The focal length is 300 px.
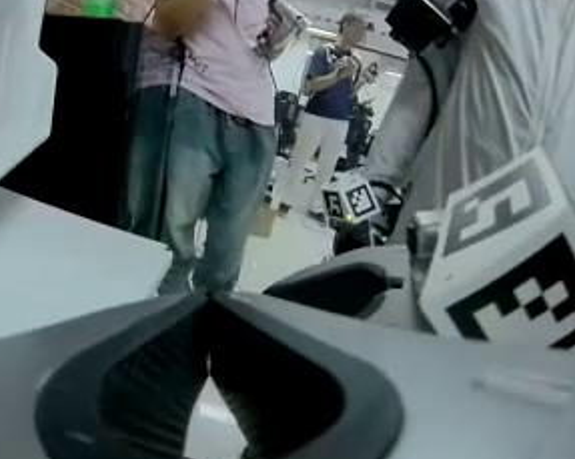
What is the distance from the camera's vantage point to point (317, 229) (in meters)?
2.48

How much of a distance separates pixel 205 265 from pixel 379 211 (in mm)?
686

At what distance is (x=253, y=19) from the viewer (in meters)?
0.69

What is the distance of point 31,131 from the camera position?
30.7cm

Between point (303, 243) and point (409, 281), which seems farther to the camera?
point (303, 243)

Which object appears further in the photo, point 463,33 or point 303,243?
point 303,243

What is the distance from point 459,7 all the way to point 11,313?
2.347ft

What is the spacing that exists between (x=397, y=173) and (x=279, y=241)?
1585 millimetres

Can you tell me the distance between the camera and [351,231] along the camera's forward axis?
59.3 cm

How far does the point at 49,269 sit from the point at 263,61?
2.482 feet

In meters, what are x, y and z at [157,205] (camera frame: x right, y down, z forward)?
(-0.399, -0.063, 0.881)

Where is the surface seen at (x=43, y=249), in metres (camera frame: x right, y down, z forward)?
(-0.250, 0.036, 0.256)

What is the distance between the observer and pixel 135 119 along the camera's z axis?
0.52 metres

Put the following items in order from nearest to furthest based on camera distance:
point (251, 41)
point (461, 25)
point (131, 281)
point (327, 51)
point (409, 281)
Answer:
1. point (409, 281)
2. point (131, 281)
3. point (461, 25)
4. point (251, 41)
5. point (327, 51)

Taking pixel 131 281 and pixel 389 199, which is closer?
pixel 131 281

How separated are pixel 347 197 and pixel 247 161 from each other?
391 millimetres

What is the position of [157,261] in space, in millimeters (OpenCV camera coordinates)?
(-143, 41, 324)

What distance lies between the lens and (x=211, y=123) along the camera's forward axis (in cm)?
77.4

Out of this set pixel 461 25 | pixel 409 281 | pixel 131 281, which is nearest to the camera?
pixel 409 281

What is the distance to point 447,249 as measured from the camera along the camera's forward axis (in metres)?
0.14

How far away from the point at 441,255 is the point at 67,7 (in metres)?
1.06

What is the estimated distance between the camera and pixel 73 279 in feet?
0.81

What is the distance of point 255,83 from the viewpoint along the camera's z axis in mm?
770
